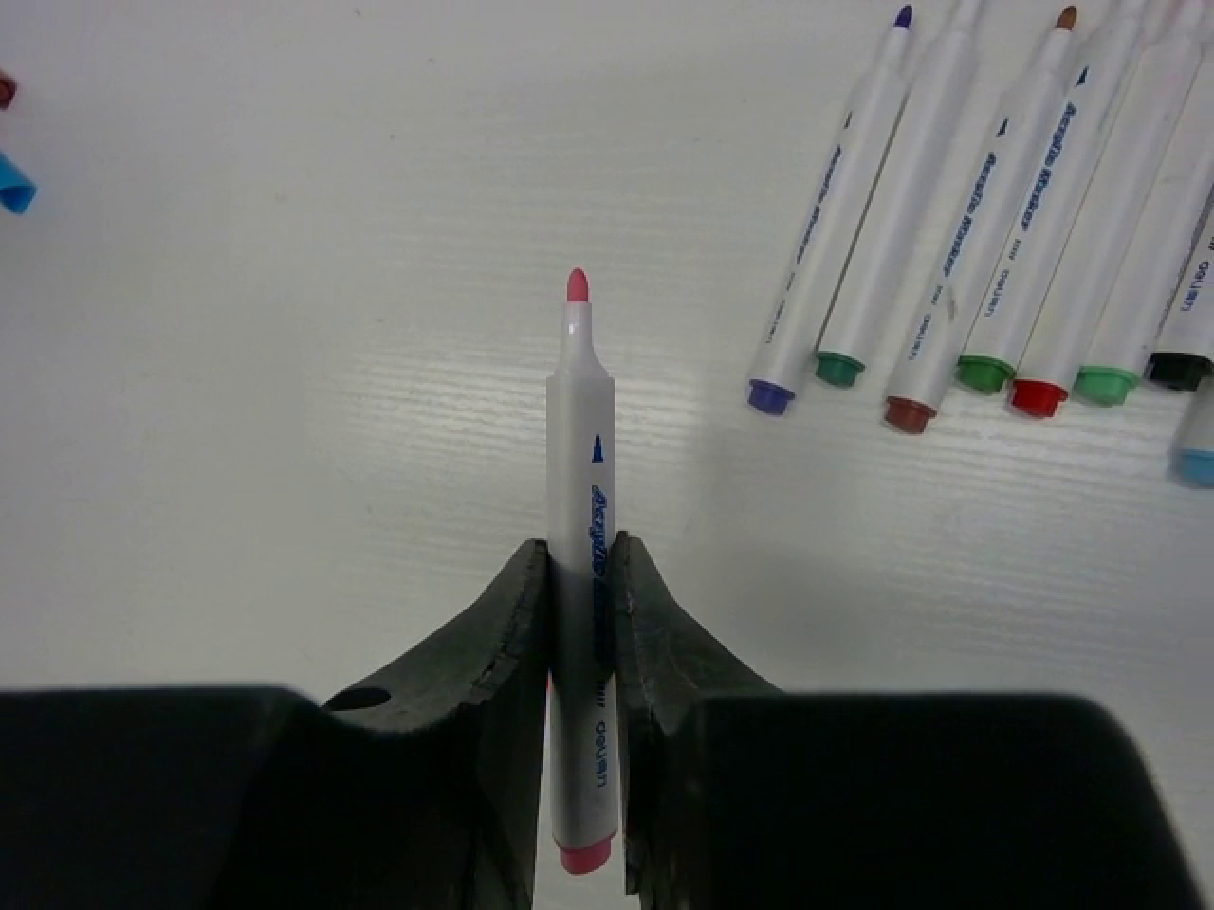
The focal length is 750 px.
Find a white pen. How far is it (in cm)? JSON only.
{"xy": [875, 105], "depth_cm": 19.6}
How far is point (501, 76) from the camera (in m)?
0.230
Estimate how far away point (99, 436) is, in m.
0.267
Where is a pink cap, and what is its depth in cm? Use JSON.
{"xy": [583, 861], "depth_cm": 13.3}
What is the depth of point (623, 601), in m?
0.107
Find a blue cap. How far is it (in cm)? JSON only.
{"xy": [769, 399], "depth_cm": 20.2}
